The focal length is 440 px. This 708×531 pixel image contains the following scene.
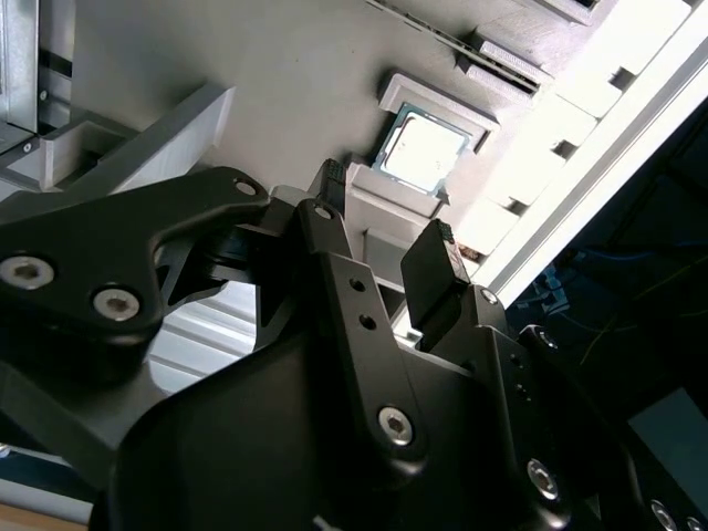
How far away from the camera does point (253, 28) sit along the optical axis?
0.200m

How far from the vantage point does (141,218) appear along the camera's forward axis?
8.6cm

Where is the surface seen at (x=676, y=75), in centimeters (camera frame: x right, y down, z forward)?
(15.5, -9.0, 20.8)

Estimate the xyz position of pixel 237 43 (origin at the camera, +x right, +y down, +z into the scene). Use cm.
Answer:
(-5.4, -10.3, 20.4)

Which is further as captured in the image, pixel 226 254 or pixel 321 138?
pixel 321 138

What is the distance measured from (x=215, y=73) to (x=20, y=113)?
0.108 metres

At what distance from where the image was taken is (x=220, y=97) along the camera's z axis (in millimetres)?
209

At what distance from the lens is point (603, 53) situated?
8.05 inches

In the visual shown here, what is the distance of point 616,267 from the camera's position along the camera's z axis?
122.8 centimetres

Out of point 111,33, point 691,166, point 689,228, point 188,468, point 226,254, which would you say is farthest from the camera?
point 689,228

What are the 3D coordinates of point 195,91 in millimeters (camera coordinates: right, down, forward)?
(-72, -79, 199)

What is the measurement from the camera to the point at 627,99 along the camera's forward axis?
8.50 inches

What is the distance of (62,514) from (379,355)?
1.088 m

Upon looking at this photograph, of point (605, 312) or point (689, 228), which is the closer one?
point (689, 228)

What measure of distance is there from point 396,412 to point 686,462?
1.845 metres

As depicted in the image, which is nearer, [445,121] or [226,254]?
[226,254]

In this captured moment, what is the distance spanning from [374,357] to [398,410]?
0.011 m

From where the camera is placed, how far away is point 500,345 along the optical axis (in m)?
0.104

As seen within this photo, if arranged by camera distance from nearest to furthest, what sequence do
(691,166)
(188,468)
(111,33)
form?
1. (188,468)
2. (111,33)
3. (691,166)

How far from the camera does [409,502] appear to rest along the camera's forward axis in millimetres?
64

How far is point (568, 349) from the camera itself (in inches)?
56.84

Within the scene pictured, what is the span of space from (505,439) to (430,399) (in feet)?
0.048
